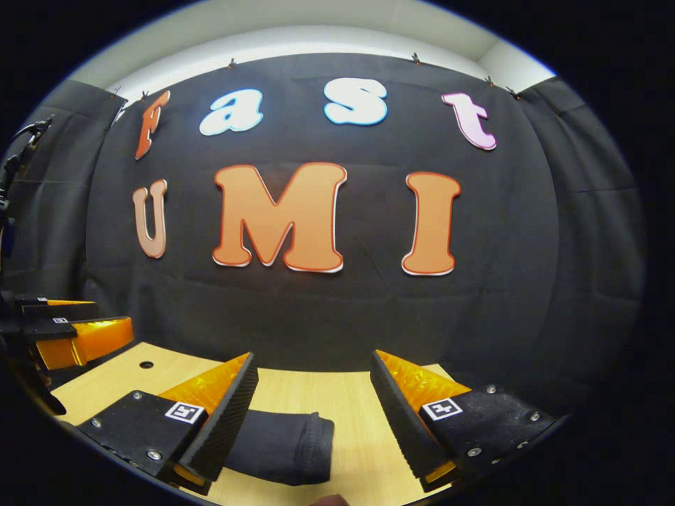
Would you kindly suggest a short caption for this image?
Gripper reaching toward dark folded fabric
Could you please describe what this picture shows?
A fisheye view shows a gripper's two black and orange jaws over a light wooden table with dark folded fabric on it, in front of a black curtain with colorful letters reading "Fast UMI".
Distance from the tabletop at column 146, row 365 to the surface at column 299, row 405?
51.7 centimetres
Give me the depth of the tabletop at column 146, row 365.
43.2 centimetres
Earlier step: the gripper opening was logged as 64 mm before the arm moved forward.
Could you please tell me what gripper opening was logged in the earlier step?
64 mm
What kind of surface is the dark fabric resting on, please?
A light wooden tabletop
